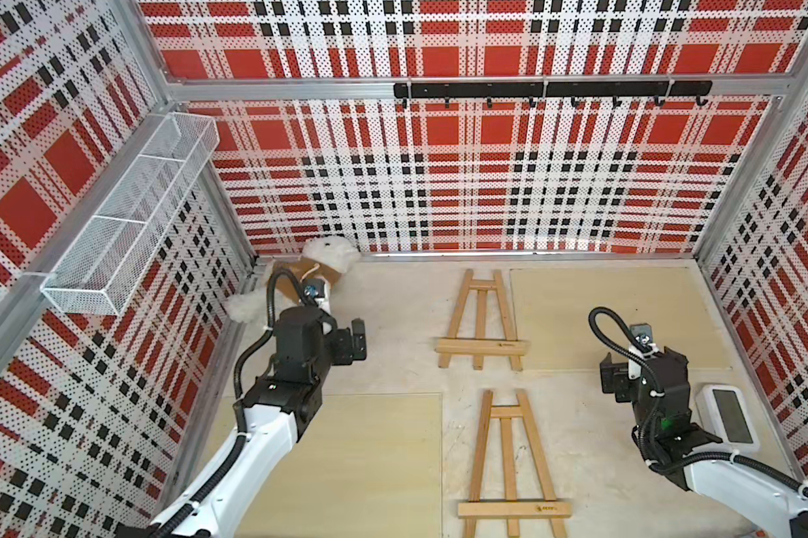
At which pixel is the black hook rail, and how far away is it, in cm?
(574, 89), 90.1 cm
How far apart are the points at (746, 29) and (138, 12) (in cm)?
106.0
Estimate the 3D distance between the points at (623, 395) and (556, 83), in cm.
58.8
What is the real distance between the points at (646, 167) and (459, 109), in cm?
45.3
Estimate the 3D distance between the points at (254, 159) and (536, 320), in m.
0.726
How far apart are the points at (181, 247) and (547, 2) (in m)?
0.847
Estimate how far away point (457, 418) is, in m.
0.954
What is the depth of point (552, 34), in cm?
85.7
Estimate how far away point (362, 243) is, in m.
1.263
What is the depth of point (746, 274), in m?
1.099
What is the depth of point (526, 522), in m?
0.818
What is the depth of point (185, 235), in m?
1.009
